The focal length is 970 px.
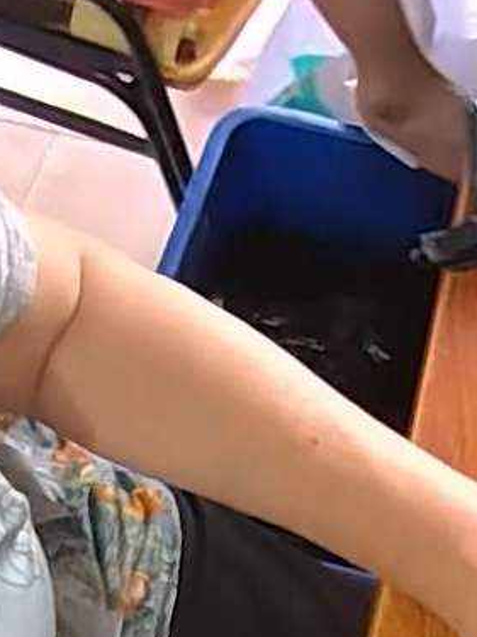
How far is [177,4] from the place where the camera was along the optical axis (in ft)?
2.758

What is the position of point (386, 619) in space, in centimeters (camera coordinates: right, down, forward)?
(5.7, 11.5, 35.8)

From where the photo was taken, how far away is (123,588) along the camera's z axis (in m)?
0.431

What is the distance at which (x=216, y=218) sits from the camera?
92.2 centimetres

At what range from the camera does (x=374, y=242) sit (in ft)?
2.926

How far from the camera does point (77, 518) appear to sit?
1.427 ft

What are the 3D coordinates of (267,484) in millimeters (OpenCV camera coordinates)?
(11, 63, 360)

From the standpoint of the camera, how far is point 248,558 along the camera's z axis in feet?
1.535

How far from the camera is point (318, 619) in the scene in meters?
0.450

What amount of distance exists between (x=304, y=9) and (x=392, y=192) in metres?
0.494

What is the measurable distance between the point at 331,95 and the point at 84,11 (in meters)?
0.271

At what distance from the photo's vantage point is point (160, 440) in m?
0.379

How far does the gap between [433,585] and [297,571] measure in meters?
0.143

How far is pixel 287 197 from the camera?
0.907 metres

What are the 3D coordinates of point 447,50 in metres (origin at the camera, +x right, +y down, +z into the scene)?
(0.213, -0.269, 0.993)
